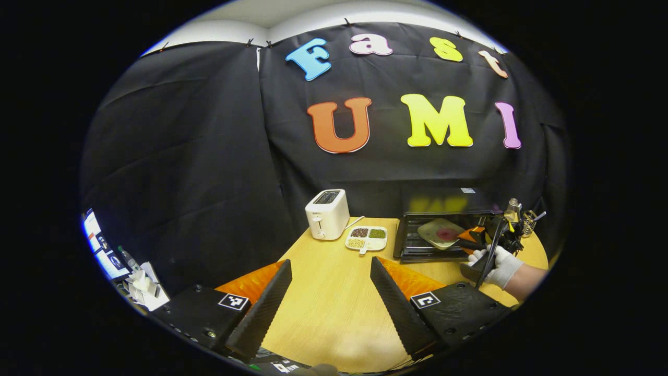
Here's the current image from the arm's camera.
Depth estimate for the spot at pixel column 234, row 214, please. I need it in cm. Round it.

around 67 cm

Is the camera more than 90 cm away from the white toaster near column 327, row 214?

no

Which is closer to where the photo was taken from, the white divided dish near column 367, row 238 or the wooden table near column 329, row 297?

the wooden table

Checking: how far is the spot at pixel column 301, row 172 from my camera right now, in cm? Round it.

around 83 cm

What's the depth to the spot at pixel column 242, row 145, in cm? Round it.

around 66 cm

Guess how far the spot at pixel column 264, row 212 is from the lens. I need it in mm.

around 795 mm

